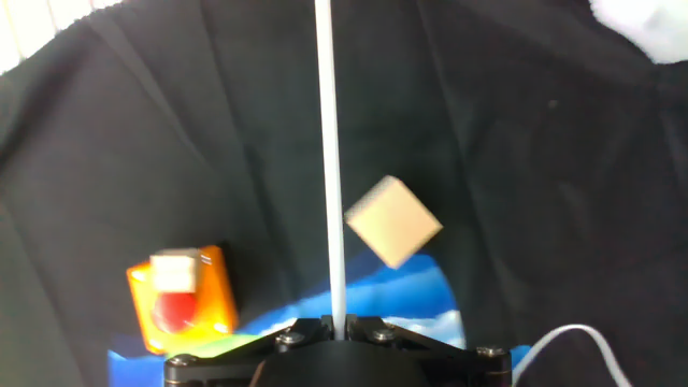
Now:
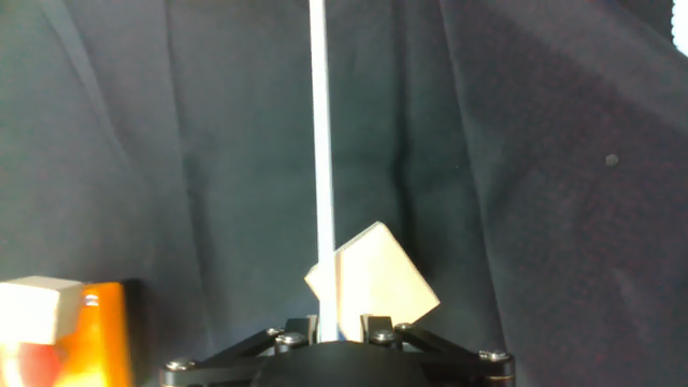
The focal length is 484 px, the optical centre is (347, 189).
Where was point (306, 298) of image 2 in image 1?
[347, 236]
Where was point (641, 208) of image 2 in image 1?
[577, 136]
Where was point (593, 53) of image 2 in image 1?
[534, 25]
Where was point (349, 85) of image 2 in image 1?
[356, 76]
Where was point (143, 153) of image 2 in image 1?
[211, 149]
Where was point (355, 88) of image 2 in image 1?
[360, 78]
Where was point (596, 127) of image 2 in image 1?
[540, 82]
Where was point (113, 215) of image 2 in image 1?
[198, 198]
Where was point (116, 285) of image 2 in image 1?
[216, 248]
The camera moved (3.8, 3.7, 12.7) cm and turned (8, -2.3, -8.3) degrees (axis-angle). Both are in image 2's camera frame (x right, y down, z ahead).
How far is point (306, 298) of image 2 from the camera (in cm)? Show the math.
In image 1: (347, 236)
Lens distortion: small
With the camera's turn undone = (347, 236) rotated by (-8, 2.3, 8.3) degrees = (355, 306)
Disparity in x = 355 − 306 = 49 px
Pixels from centre = 355 − 347 = 8 px
Depth = (focal length × move right − pixels from centre × move ahead) ÷ disparity = (484 × 3.8 − 8 × 12.7) ÷ 49 = (1839.2 − 101.6) ÷ 49 = 1737.6 ÷ 49 = 35.5 cm
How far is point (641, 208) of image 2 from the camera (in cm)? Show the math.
In image 1: (577, 136)
Lens distortion: small
With the camera's turn undone = (577, 136) rotated by (-8, 2.3, 8.3) degrees = (602, 239)
Disparity in x = 602 − 641 = -39 px
Pixels from centre = 602 − 347 = 255 px
Depth = (focal length × move right − pixels from centre × move ahead) ÷ disparity = (484 × 3.8 − 255 × 12.7) ÷ (-39) = (1839.2 − 3238.5) ÷ (-39) = -1399.3 ÷ (-39) = 35.9 cm
